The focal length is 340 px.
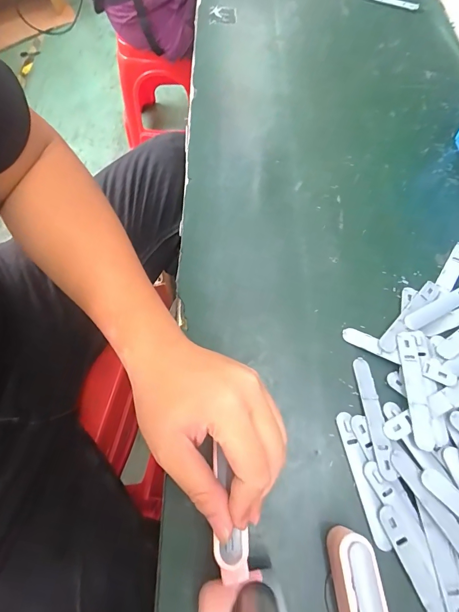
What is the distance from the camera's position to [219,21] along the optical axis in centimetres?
54.1

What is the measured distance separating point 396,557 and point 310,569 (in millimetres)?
63

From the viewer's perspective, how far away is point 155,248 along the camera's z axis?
1.569 feet

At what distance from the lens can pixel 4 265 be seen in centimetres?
41.6

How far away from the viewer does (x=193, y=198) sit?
1.293 ft

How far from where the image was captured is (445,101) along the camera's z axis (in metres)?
0.460

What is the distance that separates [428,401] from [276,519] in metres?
0.157

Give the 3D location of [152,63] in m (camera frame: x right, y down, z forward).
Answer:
(-0.246, -0.778, 1.011)

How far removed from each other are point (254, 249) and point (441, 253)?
201 mm

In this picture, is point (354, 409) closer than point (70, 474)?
Yes

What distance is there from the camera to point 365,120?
0.439 metres

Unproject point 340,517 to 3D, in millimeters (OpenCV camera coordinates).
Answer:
(85, 161, 286)

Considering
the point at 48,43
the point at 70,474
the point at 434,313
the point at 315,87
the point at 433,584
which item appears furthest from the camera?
the point at 48,43

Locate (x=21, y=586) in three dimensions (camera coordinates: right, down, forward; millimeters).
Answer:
(-190, 252, 329)

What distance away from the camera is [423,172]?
411 millimetres

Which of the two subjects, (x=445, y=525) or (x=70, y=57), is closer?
(x=445, y=525)

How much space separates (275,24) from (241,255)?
440 millimetres

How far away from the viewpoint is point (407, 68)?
483 millimetres

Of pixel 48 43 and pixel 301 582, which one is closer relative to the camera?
pixel 301 582

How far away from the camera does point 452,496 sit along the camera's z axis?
27.8 cm

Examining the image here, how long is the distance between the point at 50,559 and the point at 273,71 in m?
0.656

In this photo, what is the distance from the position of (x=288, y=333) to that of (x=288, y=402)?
64 millimetres

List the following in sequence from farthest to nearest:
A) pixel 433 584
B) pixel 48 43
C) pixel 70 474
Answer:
pixel 48 43 → pixel 70 474 → pixel 433 584
